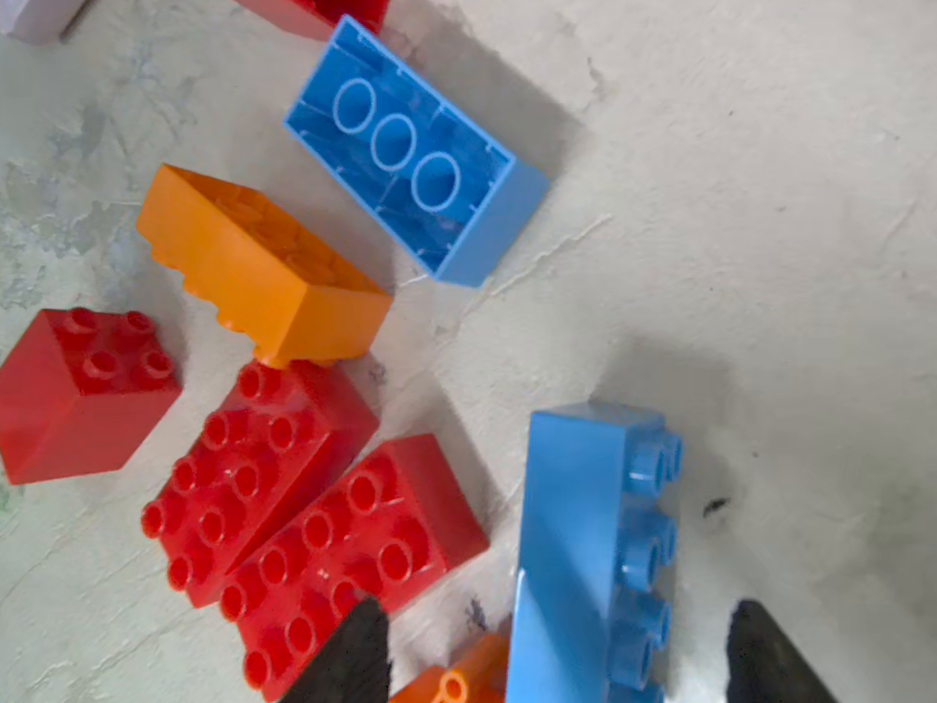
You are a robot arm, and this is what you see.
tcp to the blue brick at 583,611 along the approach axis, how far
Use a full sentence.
The remaining forward travel before the fingers are even with the blue brick at 583,611 is 20 mm.
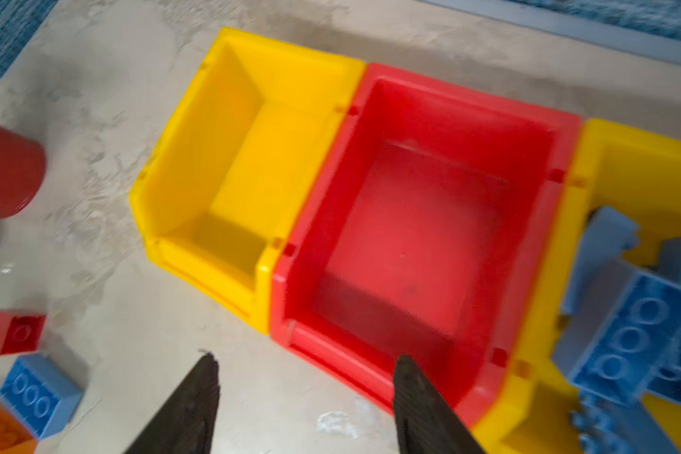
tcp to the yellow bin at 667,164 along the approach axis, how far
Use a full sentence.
The remaining forward travel before the fingers are even with the yellow bin at 667,164 is 85 mm.
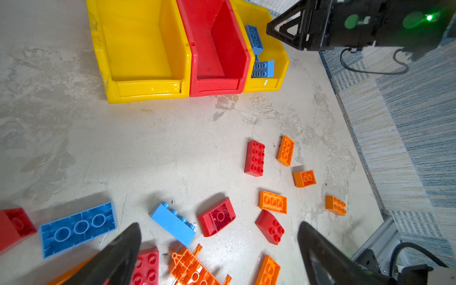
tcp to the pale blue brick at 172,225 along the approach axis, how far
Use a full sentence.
The remaining forward travel before the fingers are even with the pale blue brick at 172,225 is 78 mm.
